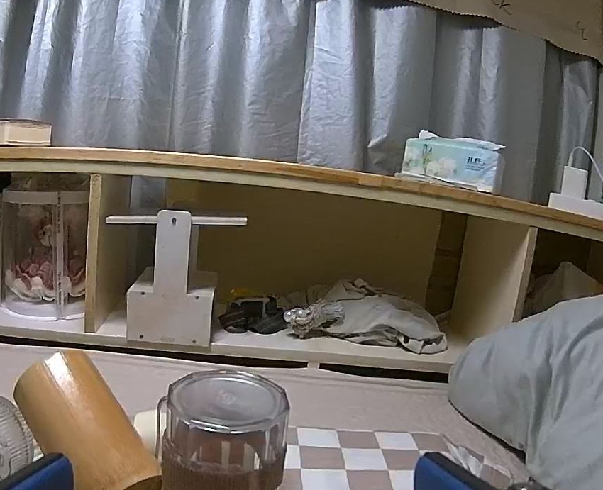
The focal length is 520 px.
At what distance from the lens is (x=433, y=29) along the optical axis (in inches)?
42.39

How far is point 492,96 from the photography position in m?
1.090

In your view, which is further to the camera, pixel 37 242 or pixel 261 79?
pixel 261 79

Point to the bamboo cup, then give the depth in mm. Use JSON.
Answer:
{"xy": [88, 437], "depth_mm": 317}

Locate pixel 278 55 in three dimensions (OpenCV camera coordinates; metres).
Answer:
(-0.040, -0.389, 1.036)

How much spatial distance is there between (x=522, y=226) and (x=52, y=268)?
796 millimetres

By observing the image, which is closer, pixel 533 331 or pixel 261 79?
pixel 533 331

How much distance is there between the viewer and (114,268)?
835mm

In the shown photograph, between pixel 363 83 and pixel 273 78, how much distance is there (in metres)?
0.188

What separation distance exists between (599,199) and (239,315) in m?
0.743

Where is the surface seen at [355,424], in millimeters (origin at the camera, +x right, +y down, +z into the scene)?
(72, 227, 647)

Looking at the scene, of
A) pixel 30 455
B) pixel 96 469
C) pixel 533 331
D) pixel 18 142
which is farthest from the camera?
pixel 18 142

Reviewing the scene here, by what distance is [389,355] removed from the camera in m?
0.846

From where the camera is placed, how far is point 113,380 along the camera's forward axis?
25.33 inches

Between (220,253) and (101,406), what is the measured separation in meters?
0.683

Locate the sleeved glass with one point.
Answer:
(220, 479)

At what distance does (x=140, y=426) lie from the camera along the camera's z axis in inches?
14.82

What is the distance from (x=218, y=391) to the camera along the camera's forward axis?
0.302 meters

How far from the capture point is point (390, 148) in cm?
110.5
